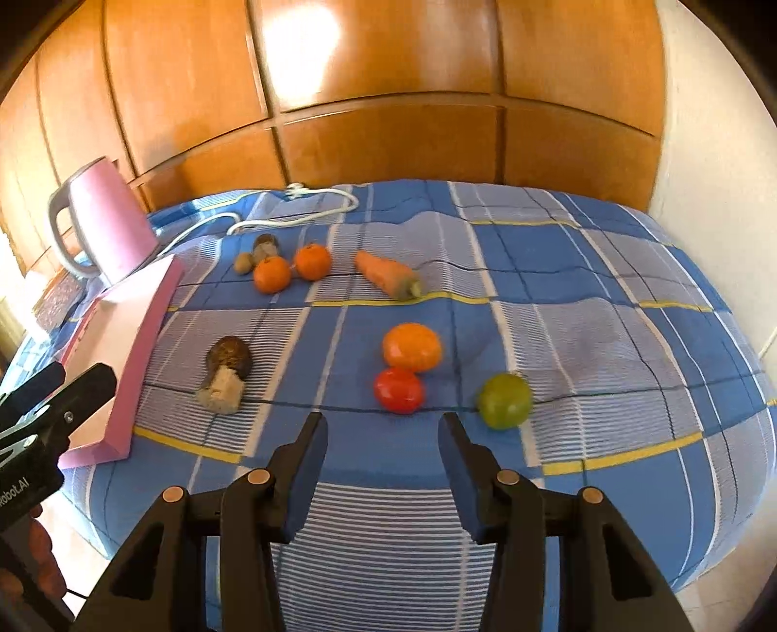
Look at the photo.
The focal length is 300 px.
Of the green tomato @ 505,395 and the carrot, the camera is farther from the carrot.
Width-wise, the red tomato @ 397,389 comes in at 0.03 m.
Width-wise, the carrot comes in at 0.03 m.
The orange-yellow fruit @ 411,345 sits 0.19 m from the camera.
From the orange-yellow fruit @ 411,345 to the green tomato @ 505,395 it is 0.07 m.
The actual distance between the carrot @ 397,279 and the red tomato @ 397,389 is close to 0.11 m.
